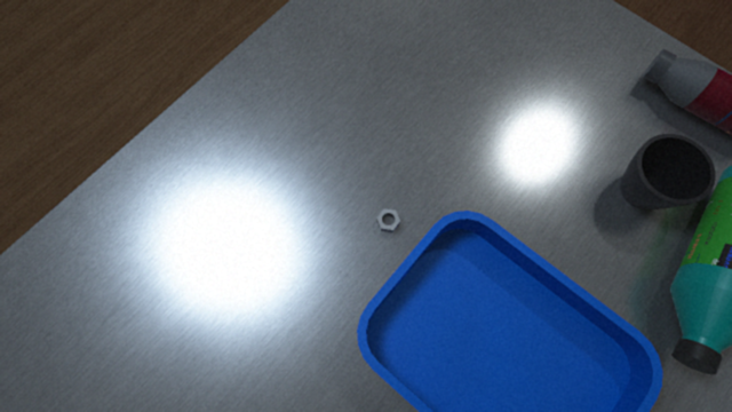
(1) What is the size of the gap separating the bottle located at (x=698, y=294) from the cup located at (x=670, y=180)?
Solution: 1.5cm
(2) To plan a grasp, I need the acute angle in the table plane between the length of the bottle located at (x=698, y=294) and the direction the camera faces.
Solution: 37 deg
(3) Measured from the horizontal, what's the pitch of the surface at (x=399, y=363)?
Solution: 0 deg
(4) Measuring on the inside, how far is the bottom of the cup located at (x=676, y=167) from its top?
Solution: 5.1cm
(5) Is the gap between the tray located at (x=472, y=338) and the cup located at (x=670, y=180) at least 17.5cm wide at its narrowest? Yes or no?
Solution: No
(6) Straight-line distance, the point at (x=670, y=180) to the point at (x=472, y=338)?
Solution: 23.8cm
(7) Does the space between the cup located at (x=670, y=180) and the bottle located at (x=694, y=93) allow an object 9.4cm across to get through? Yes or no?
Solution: No
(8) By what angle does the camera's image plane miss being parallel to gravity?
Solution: 72 deg
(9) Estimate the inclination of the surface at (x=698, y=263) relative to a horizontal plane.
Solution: 69 deg
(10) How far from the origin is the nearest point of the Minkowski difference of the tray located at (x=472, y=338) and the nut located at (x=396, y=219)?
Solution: 2.8cm
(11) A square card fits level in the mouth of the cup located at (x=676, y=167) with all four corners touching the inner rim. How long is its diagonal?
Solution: 5.7cm
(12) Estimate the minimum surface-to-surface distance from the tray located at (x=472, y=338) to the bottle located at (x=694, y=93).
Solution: 22.1cm
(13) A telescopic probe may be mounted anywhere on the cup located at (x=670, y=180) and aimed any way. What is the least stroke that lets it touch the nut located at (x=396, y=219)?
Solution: 20.6cm
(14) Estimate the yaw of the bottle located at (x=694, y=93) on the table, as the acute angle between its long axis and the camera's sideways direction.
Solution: 37 deg
